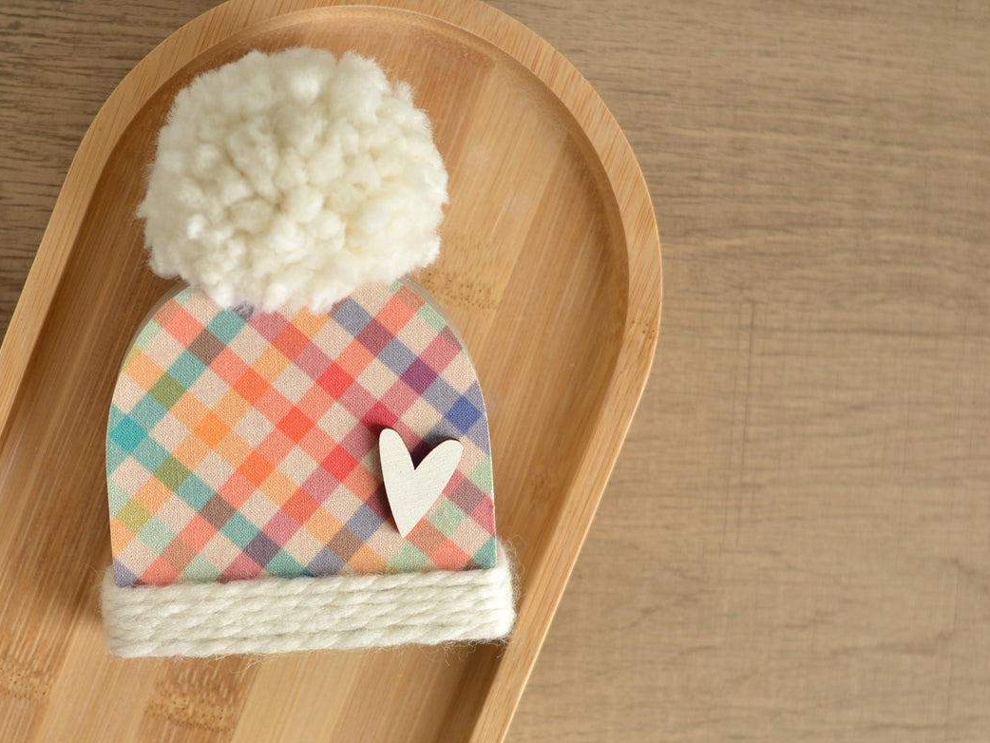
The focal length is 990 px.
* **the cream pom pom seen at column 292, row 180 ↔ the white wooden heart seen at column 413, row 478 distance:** 3 in
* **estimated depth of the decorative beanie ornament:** 9 in
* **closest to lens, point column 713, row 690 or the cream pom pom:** The cream pom pom
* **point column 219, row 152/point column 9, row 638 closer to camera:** Point column 219, row 152
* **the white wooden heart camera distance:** 9 in
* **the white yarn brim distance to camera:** 9 in
